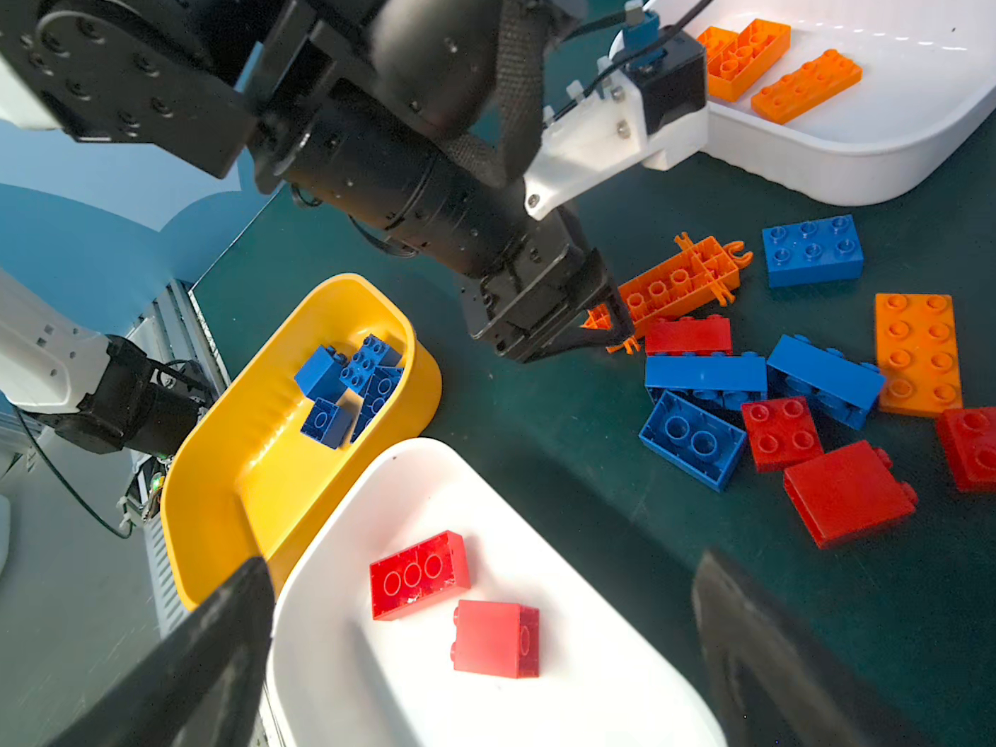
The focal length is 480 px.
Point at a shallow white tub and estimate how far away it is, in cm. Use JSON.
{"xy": [373, 699], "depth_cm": 29.9}
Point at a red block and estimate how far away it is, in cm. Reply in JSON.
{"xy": [849, 498], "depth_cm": 22.0}
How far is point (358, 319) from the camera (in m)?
0.456
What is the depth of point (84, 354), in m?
0.407
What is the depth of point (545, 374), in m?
0.361
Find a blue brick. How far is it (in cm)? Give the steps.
Location: (811, 250)
Opposite edges: (809, 221), (818, 281)
Span in the image = sqrt((818 - 809)**2 + (281 - 221)**2) = 61 px
Physical span ~ 3.6 cm
Depth = focal length * physical span / span in the image = 480 * 3.6 / 61 = 28.3 cm
